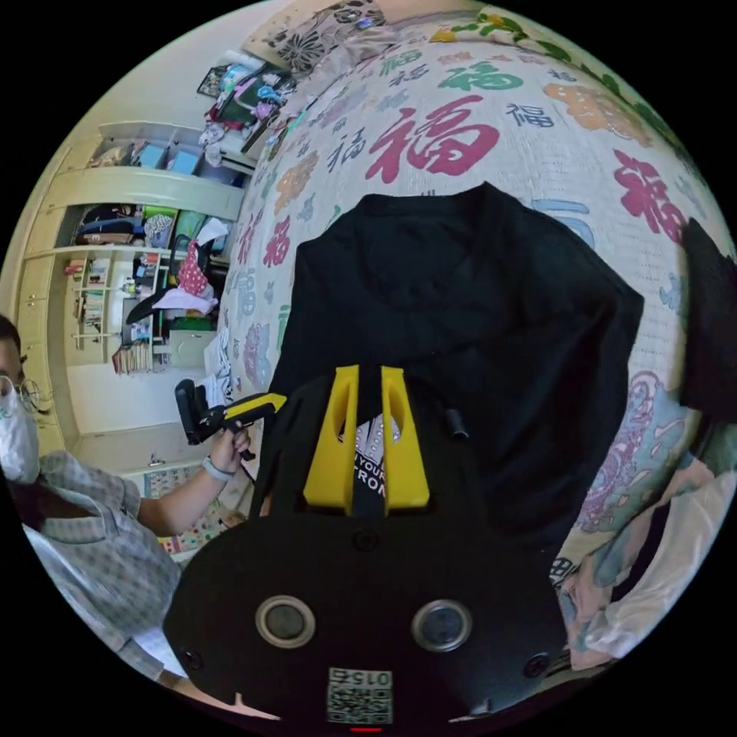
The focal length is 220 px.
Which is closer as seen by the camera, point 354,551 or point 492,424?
point 354,551

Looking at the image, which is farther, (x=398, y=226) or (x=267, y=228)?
(x=267, y=228)

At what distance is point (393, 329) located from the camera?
0.22 metres

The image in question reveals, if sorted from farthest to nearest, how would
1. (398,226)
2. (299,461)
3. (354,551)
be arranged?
(398,226) → (299,461) → (354,551)

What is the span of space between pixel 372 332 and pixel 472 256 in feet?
0.42

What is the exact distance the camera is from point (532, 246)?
0.12 metres

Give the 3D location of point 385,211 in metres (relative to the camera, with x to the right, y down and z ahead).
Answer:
(0.018, -0.186, 0.205)

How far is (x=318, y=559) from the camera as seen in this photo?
4.0 centimetres

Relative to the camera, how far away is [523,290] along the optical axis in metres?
0.13

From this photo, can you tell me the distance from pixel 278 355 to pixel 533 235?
0.41 metres

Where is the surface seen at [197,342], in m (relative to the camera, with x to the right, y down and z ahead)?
(-1.673, -0.318, 1.689)

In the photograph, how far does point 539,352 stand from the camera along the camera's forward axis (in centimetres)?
13.1

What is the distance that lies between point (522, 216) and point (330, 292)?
0.23 meters

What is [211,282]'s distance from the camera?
94.2 centimetres

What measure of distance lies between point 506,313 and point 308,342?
0.25 metres

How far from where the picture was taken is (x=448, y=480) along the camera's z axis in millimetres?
62

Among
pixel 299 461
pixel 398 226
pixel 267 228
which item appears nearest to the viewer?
pixel 299 461

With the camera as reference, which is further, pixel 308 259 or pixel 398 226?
pixel 308 259

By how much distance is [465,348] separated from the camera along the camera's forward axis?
6.83 inches

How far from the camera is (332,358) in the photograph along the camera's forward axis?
276 millimetres

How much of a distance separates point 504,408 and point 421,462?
124 mm

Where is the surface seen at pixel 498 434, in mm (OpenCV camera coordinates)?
(106, 50, 156)

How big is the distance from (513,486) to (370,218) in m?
0.32
